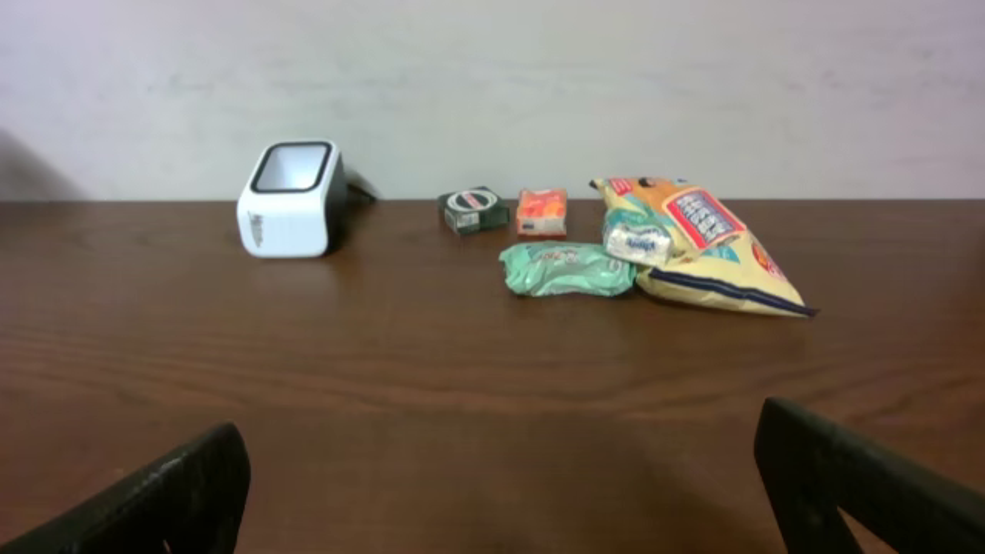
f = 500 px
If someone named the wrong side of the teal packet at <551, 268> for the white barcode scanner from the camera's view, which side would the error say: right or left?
right
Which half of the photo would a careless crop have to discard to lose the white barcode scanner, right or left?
left
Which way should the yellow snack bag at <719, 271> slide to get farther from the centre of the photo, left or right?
right
